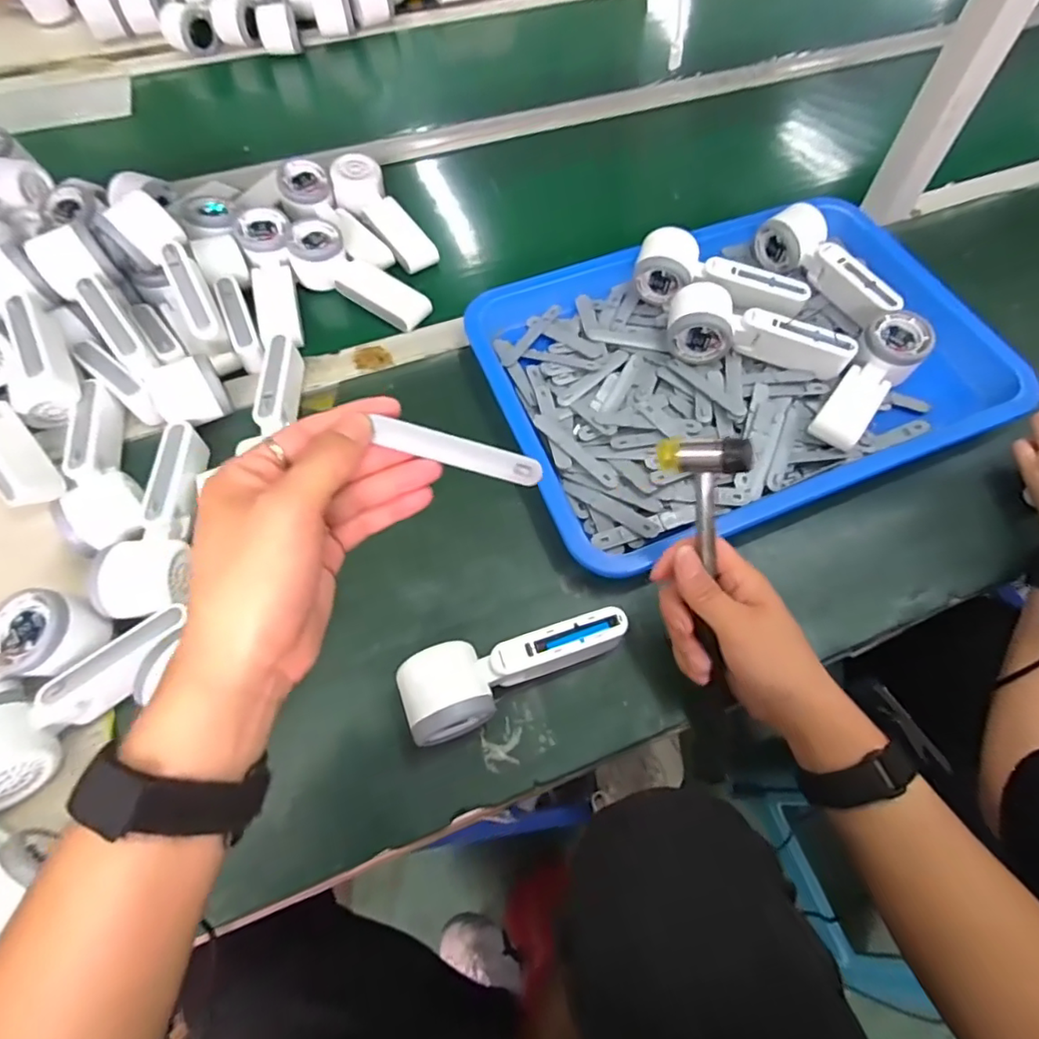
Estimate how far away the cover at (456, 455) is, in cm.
29.9
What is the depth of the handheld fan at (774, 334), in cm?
54.4
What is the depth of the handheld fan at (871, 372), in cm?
52.5
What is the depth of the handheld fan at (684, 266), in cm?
57.7
